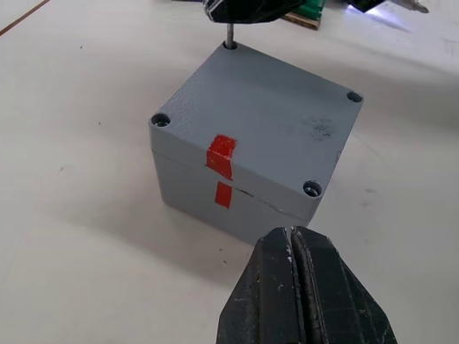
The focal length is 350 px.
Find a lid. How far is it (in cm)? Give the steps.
Pixel: (264, 115)
Endpoints: (180, 88), (336, 160)
Size in pixels = √((336 - 180)² + (160 - 88)²) = 172 px
Real size ≈ 7.3 cm
Depth = focal length · real size / size in pixels = 350 · 7.3 / 172 = 14.9 cm
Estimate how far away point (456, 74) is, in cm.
28.6
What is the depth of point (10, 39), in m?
0.230
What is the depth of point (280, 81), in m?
0.163
